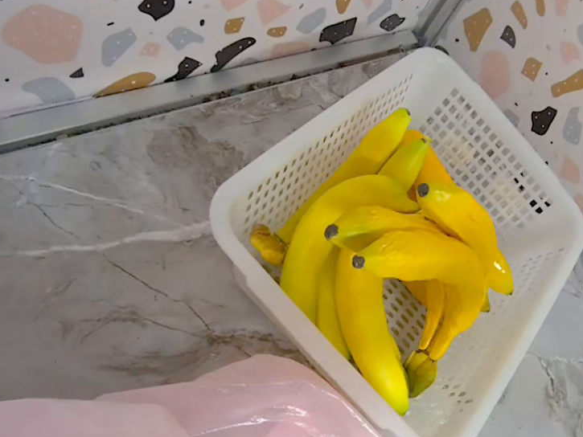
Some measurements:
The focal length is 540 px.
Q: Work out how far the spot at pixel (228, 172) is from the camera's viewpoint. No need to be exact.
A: Approximately 55 centimeters
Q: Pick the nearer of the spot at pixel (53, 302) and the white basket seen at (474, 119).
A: The spot at pixel (53, 302)
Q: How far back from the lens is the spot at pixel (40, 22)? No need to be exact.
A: Approximately 47 centimeters
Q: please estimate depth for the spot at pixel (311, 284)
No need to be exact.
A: Approximately 45 centimeters
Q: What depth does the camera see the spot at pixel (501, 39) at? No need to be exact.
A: Approximately 71 centimeters
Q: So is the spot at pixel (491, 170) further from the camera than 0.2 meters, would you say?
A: Yep
